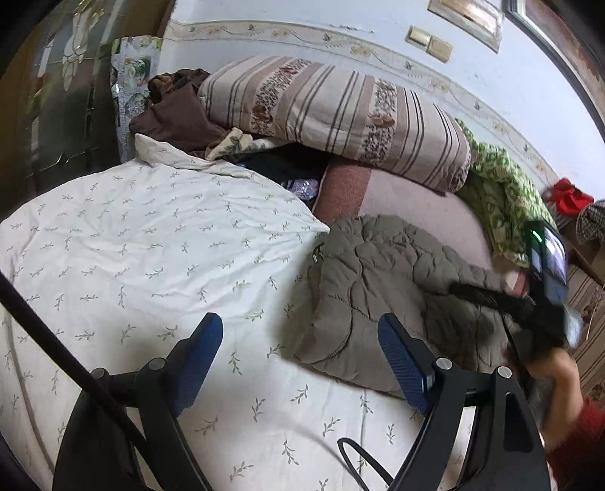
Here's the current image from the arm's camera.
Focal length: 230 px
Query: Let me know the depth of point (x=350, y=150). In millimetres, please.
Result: About 519 mm
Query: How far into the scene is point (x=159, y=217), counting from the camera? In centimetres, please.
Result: About 36.2 cm
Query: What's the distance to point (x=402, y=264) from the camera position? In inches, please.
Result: About 11.3 in
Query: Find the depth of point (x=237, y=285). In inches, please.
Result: About 11.9 in
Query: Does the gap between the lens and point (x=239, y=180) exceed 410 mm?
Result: Yep
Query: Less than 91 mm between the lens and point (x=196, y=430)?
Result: Nope
